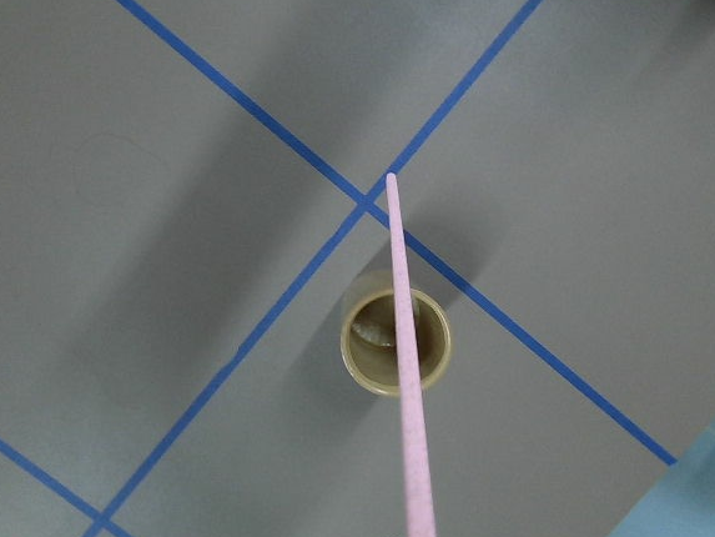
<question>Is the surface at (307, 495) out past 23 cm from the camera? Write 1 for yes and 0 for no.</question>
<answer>1</answer>
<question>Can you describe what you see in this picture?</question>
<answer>A long, thin pink stick extends over an open beige cylindrical container on a grey surface marked with crossing blue lines, with something pale blue in the bottom right corner.</answer>
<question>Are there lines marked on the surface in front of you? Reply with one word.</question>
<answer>Yes</answer>
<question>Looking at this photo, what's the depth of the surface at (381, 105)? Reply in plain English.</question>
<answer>The surface at (381, 105) appears at a camera distance of 51.7 cm.</answer>
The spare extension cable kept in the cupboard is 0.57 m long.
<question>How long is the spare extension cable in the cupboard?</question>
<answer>0.57 m</answer>
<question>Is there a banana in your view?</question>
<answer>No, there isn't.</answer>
